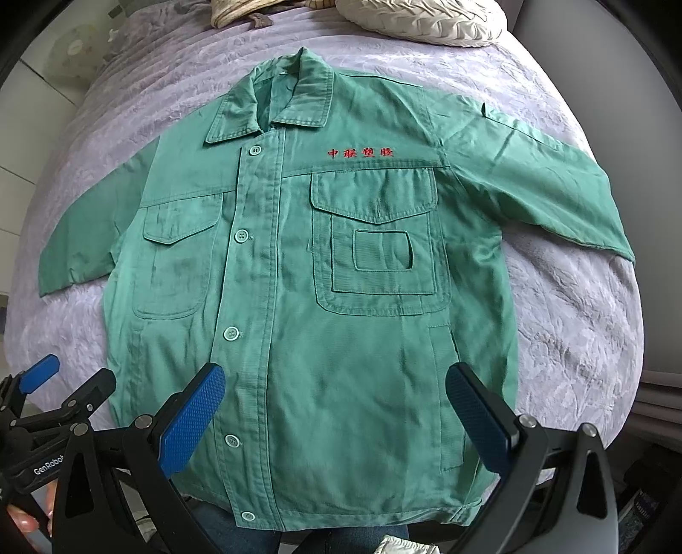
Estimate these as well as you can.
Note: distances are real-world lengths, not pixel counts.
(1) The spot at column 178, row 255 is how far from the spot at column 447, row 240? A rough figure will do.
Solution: 305mm
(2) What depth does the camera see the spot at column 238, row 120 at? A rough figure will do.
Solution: 291mm
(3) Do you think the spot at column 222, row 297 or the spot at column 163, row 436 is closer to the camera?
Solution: the spot at column 163, row 436
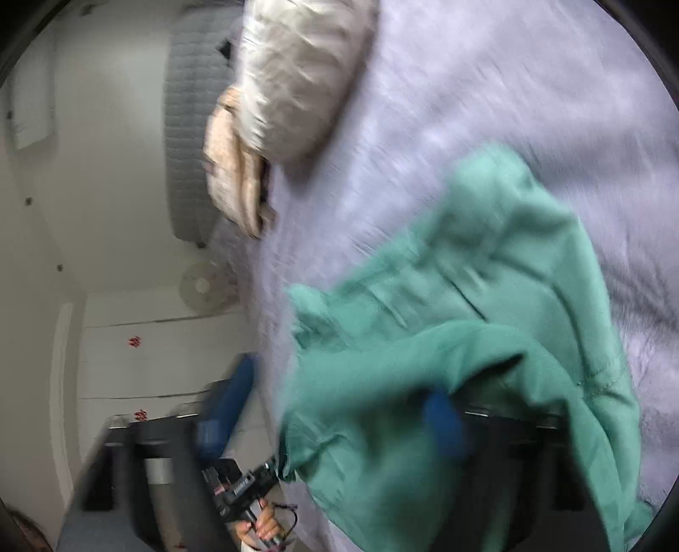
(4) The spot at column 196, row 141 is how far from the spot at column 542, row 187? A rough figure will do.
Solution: 1559mm
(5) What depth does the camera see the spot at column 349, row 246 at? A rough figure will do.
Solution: 234mm
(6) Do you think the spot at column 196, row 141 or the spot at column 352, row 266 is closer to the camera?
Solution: the spot at column 352, row 266
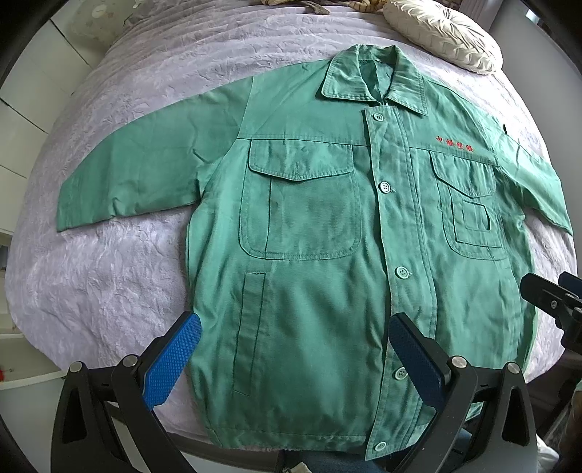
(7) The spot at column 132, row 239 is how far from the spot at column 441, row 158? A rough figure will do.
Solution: 456mm
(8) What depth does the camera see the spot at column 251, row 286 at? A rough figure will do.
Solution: 226mm
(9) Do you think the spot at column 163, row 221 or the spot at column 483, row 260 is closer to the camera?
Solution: the spot at column 483, row 260
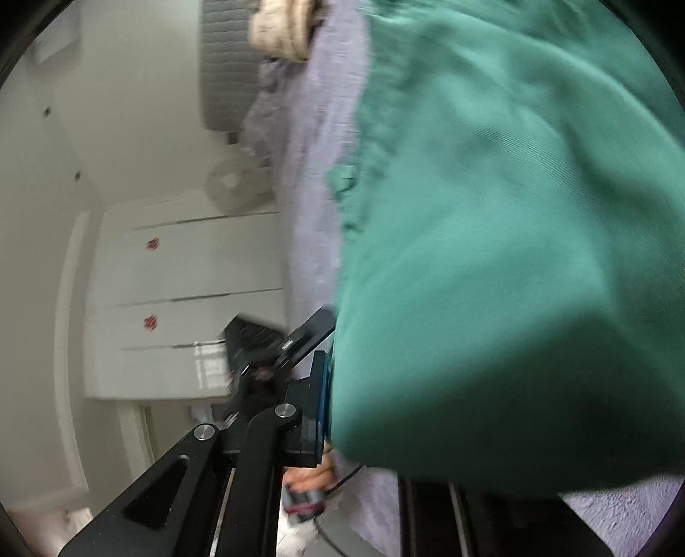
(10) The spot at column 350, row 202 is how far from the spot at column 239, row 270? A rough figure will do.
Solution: 1936mm
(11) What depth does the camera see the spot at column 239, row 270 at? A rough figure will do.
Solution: 2036mm
